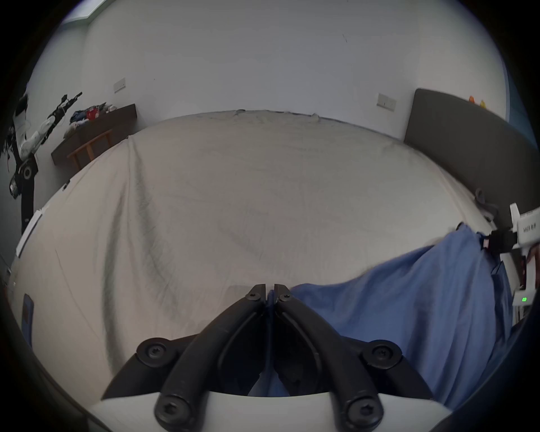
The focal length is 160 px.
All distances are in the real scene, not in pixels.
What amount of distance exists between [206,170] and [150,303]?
22.7 cm

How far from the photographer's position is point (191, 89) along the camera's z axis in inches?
31.43

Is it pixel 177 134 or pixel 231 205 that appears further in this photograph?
pixel 177 134

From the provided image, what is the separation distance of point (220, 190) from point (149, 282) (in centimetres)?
15.1

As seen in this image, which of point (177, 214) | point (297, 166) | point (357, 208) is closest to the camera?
point (177, 214)

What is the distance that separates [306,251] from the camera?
150 mm

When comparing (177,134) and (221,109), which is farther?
(221,109)

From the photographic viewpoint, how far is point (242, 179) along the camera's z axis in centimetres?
24.2

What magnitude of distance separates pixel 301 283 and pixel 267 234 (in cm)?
6.2

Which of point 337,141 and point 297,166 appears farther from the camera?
point 337,141

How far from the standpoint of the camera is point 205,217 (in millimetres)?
177

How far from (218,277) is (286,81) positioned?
1.150 meters

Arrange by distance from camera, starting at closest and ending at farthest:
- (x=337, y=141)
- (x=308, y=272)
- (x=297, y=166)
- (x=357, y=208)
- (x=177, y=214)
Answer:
(x=308, y=272)
(x=177, y=214)
(x=357, y=208)
(x=297, y=166)
(x=337, y=141)

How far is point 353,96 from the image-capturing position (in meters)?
0.801

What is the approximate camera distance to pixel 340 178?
0.866 feet

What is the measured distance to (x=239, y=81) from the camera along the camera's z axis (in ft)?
2.604

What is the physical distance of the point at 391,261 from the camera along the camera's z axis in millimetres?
137

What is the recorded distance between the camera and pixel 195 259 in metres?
0.137

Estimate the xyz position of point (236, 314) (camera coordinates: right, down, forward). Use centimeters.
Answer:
(-1.7, 5.1, 7.2)

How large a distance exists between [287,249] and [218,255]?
0.218ft

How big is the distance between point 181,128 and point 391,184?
799 millimetres

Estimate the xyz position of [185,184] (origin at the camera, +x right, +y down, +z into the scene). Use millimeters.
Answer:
(-135, -51, 229)

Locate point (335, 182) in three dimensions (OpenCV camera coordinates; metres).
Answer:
(0.109, -0.057, 0.250)
